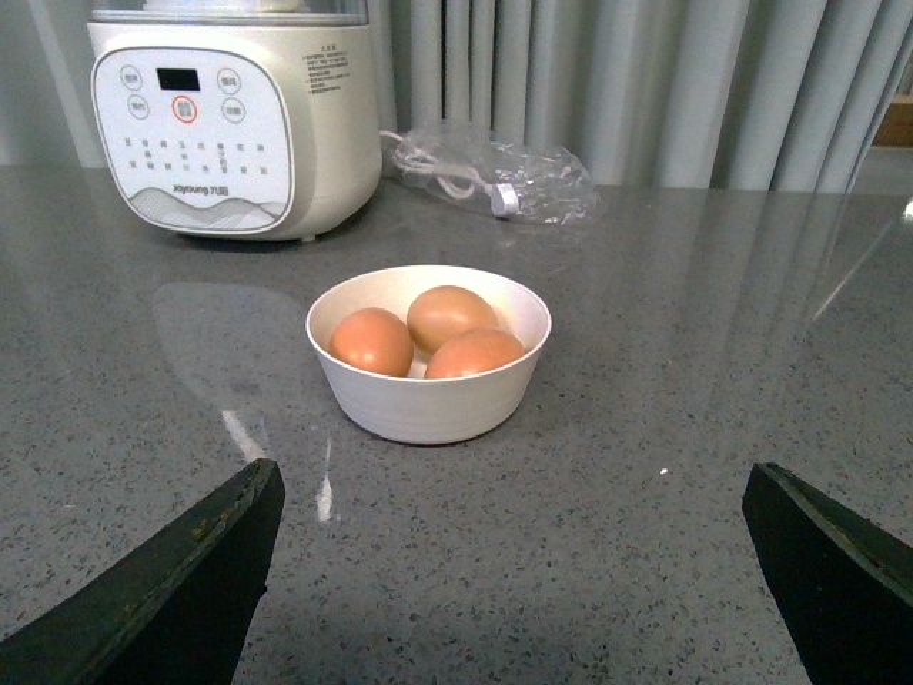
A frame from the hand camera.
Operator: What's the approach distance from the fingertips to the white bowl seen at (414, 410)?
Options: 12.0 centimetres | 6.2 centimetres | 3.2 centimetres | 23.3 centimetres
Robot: 12.0 centimetres
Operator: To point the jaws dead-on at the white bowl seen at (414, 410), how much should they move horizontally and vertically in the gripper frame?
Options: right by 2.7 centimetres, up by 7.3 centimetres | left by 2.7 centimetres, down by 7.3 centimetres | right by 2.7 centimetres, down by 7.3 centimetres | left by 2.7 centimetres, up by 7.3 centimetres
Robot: left by 2.7 centimetres, down by 7.3 centimetres
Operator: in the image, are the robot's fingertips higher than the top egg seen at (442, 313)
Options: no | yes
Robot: no
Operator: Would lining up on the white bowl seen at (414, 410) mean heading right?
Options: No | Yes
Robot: No
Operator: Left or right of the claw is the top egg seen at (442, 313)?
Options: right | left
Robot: left
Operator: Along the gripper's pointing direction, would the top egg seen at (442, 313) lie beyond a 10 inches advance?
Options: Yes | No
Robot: No
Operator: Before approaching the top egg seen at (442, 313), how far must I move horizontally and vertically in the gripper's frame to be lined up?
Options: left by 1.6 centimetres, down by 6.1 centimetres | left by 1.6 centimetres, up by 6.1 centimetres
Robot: left by 1.6 centimetres, down by 6.1 centimetres
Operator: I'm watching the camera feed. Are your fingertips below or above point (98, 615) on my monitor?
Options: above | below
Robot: above
